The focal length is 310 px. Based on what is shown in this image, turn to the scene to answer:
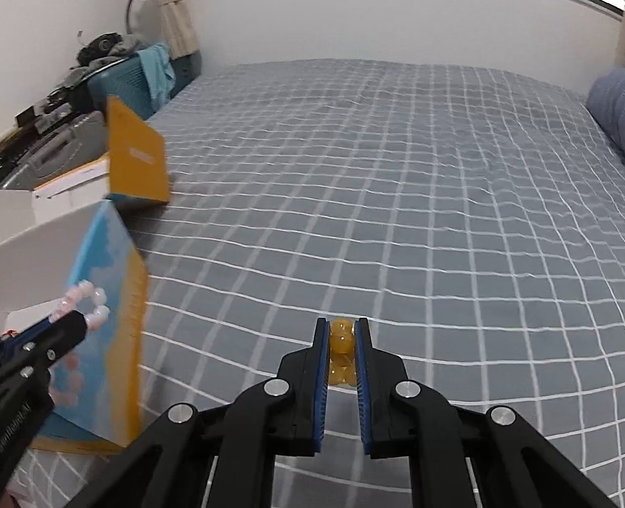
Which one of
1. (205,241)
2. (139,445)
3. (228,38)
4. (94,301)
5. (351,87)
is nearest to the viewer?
(139,445)

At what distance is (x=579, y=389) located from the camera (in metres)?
0.180

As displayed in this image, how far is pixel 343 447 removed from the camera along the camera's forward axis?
0.198 meters

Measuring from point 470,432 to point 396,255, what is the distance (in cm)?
28.9

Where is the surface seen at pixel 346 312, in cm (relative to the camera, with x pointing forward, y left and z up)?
(28.8, -3.1, -5.5)

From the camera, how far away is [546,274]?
284 millimetres

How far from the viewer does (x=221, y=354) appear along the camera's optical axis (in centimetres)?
26.7

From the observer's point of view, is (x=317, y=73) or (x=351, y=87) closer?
(x=351, y=87)

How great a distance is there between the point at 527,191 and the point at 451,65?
26.47 inches

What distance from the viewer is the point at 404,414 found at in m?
0.067

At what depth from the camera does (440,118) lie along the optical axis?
643mm

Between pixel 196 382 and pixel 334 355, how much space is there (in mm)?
191

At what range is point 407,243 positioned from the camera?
1.151 ft

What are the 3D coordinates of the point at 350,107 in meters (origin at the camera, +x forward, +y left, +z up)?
(0.726, -0.089, 0.376)

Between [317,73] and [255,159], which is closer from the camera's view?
[255,159]

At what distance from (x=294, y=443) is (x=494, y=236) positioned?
0.371 metres

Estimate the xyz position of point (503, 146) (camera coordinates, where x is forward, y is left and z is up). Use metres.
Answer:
(0.533, -0.398, 0.230)

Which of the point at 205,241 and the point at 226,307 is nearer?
the point at 226,307

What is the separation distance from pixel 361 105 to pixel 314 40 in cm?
46.0

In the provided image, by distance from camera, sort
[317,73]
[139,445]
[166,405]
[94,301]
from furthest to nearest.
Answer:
1. [317,73]
2. [166,405]
3. [94,301]
4. [139,445]

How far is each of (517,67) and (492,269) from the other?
94.1 cm

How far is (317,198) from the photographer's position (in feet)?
1.446

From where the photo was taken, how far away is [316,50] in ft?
3.142
